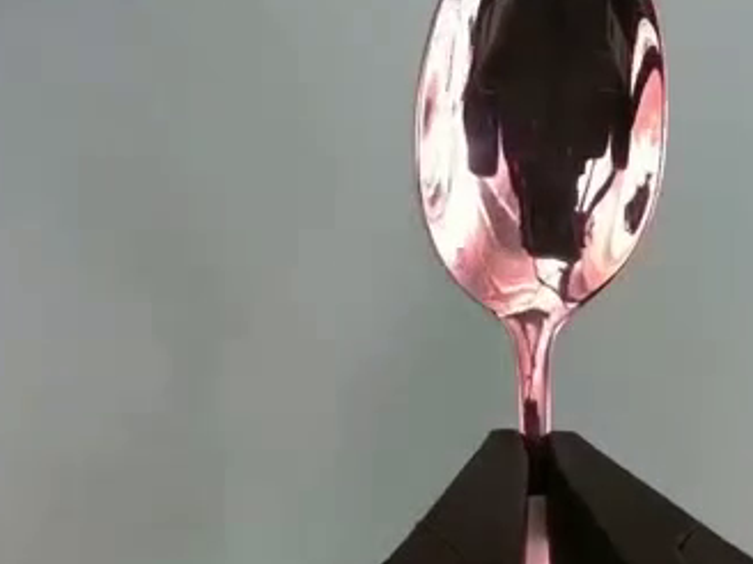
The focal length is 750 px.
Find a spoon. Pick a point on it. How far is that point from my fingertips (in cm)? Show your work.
Where the fingertips would meet: pixel (549, 468), depth ≈ 10.9 cm
Spoon: pixel (540, 95), depth ≈ 10.3 cm
Forward = object depth - fingertip depth = 10.3 - 10.9 = -0.6 cm
Right of the fingertips ≈ -0.2 cm
Down from the fingertips ≈ -5.2 cm
Distance = √(forward² + right² + down²) = √((-0.6)² + (-0.2)² + (-5.2)²) = 5.2 cm
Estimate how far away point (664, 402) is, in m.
0.150
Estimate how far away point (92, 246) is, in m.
0.137
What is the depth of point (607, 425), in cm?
14.8
